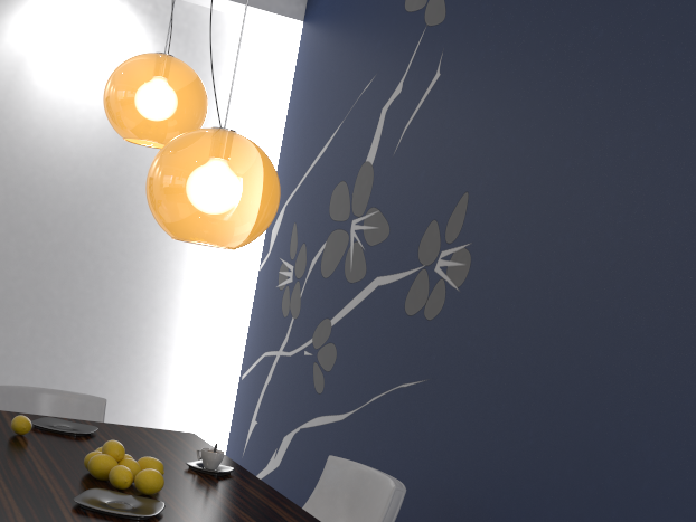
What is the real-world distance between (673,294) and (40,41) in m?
4.39

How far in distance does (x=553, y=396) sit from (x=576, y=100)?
3.66 ft

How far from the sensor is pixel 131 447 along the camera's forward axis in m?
3.53

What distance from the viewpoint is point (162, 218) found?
2529 millimetres

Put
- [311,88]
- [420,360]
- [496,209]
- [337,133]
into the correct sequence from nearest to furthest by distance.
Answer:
[496,209], [420,360], [337,133], [311,88]

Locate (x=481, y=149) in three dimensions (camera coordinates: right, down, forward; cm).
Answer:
(57, -48, 435)

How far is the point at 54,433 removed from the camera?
11.6 feet

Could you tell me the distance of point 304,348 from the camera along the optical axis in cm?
562

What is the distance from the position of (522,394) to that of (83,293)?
11.3ft

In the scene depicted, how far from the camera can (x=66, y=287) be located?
6.24 m

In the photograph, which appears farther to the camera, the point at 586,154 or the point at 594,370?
the point at 586,154

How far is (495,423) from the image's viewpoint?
154 inches

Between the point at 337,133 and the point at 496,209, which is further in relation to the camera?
the point at 337,133

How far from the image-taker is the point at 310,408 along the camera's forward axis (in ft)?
17.8

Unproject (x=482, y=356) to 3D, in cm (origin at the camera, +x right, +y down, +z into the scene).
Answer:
(54, 39, 406)

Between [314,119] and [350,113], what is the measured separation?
1.65ft

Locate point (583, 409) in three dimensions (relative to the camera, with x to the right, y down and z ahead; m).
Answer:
(0.80, 0.51, 3.48)

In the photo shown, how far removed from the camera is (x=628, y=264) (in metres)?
3.42

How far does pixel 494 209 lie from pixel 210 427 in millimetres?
3247

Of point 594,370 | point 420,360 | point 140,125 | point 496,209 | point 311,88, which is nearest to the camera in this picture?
point 140,125

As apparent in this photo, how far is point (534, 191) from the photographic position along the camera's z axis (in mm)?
3957

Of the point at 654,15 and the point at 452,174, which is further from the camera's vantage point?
the point at 452,174

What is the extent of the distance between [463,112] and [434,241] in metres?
0.60
